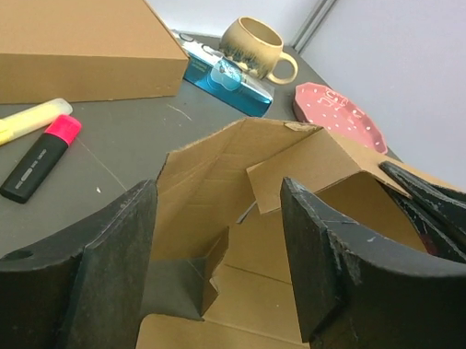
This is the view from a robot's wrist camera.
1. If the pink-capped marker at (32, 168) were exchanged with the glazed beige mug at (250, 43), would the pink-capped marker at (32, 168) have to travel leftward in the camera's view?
No.
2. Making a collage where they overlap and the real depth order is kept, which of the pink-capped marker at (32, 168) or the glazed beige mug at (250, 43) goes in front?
The pink-capped marker.
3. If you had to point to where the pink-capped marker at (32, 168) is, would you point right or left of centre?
Left.
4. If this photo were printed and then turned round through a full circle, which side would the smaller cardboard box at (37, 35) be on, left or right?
Left.
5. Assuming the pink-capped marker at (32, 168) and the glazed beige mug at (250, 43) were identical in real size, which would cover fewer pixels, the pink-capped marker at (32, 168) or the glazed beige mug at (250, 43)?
The glazed beige mug.
